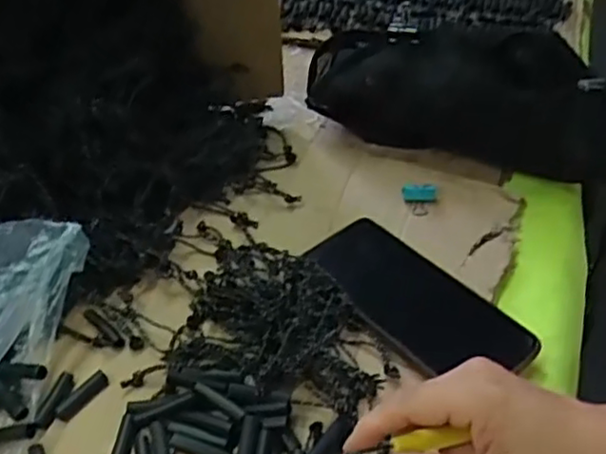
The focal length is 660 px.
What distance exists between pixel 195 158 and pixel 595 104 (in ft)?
1.114

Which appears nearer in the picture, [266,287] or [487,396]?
[487,396]

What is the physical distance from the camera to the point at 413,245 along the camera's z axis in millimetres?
491

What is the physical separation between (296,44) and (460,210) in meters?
0.313

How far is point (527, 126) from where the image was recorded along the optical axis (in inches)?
22.71

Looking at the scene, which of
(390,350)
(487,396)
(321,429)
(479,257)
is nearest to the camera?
(487,396)

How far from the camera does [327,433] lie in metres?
0.383

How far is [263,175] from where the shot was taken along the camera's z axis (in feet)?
1.828

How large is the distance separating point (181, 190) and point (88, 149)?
7.8 centimetres

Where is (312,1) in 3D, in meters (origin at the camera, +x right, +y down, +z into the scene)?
(0.012, -0.277, 0.808)

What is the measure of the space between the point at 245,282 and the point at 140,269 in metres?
0.080

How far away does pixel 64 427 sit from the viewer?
38.6 centimetres

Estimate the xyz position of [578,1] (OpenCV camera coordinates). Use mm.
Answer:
(351, -288, 854)

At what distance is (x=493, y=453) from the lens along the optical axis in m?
0.301

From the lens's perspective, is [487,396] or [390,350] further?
[390,350]

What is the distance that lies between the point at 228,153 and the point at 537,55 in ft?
0.927

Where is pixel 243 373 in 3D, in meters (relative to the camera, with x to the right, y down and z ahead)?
(-0.037, 0.092, 0.410)

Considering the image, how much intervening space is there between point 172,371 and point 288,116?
0.317m

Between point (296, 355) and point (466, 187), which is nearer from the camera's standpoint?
point (296, 355)

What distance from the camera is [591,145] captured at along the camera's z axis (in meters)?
0.605

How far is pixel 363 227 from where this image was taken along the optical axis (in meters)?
0.504

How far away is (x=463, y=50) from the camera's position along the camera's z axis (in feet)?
1.839

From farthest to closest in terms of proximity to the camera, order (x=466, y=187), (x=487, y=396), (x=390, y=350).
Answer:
(x=466, y=187) > (x=390, y=350) > (x=487, y=396)
